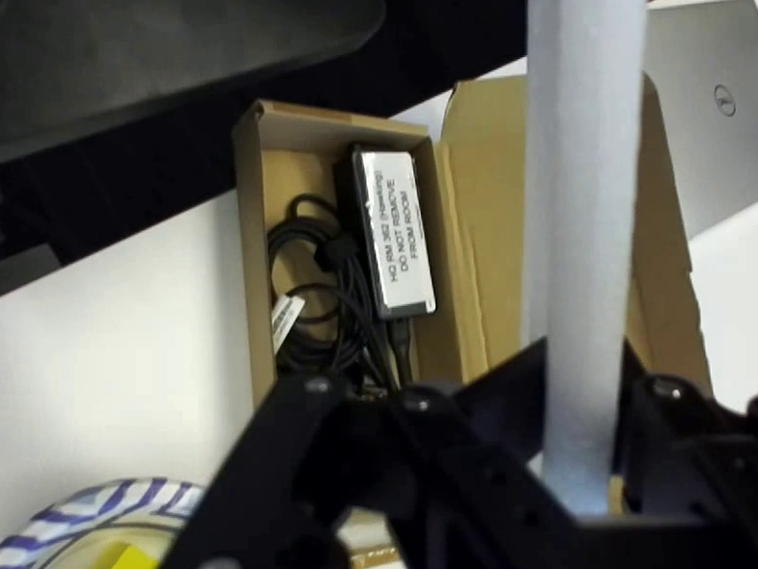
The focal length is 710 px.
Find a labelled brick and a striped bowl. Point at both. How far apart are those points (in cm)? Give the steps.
Labelled brick: pixel (395, 231), depth: about 44.6 cm
Striped bowl: pixel (67, 520), depth: about 31.0 cm
Offset in the image plane: about 19.2 cm
Depth offset = 44.6 - 31.0 = 13.6 cm
Total distance = sqrt(offset in the image plane^2 + depth offset^2) = sqrt(19.2^2 + 13.6^2) = 23.5 cm
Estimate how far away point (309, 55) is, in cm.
31.3
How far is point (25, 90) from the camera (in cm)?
24.0
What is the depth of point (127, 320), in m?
0.38
